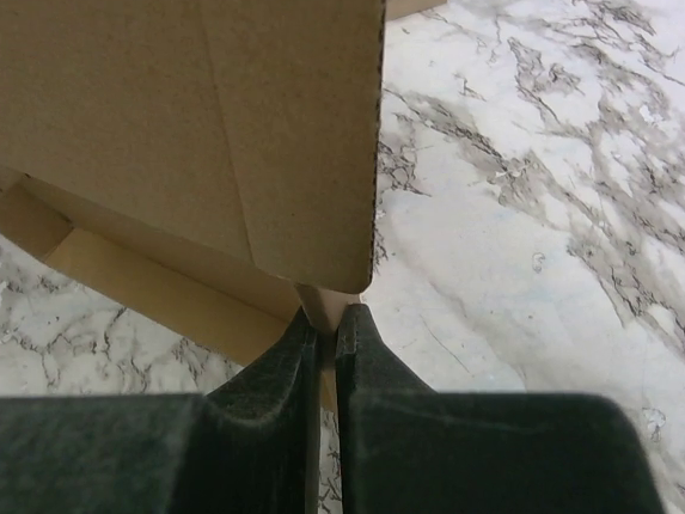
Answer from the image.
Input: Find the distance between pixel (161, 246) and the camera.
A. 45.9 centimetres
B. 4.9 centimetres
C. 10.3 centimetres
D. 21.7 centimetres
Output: D.
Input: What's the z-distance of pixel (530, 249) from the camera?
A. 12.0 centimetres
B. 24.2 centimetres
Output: B.
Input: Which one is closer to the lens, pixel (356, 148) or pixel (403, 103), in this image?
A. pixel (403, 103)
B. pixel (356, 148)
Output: B.
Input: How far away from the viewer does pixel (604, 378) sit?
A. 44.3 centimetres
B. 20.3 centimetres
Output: B.
